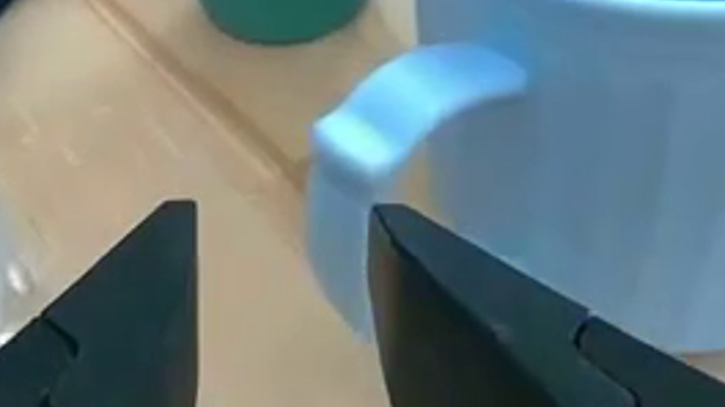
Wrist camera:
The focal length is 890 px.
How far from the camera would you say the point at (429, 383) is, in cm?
9.2 cm

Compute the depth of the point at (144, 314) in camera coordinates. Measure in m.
0.074 m

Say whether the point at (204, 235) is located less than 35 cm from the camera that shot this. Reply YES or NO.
YES

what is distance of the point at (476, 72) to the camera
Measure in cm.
13.1 cm

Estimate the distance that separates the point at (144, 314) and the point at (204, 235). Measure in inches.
5.6 in

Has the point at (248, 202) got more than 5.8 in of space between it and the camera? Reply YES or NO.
YES

